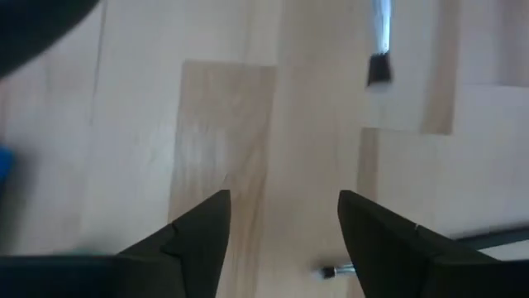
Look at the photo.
Q1. How far is the brush located at column 378, row 77 from the end effector fingertips, in centimeters?
A1. 7.4 cm

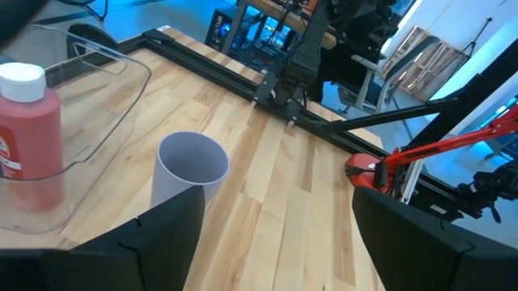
Q2. How far is the red bottle located at column 31, row 145 from the end effector fingertips, in centimeters?
A2. 24.7 cm

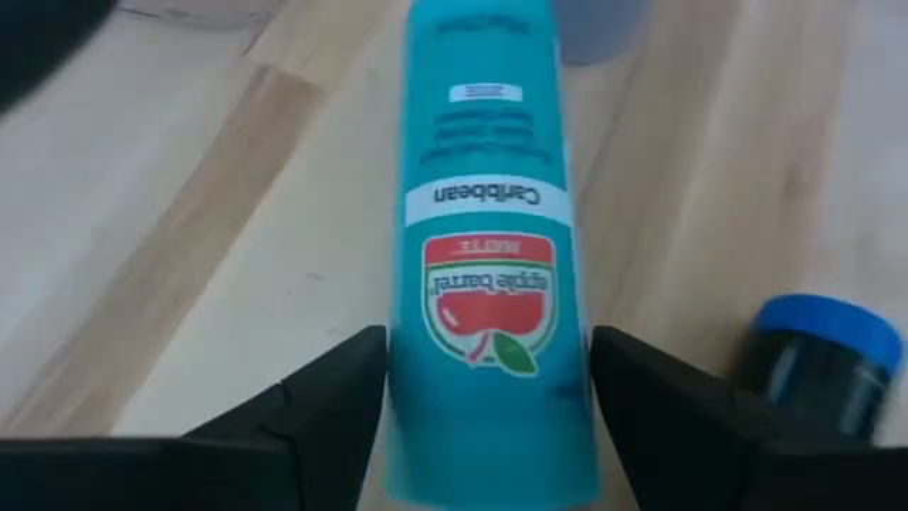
Q3. How far is the teal tube located at column 493, row 449 from the end effector fingertips, in centimeters?
A3. 2.8 cm

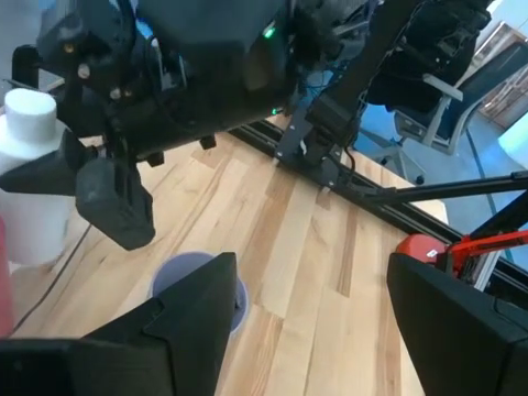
Q4. How far is the white bottle located at column 24, row 132 from the end effector fingertips, in centimeters?
A4. 22.0 cm

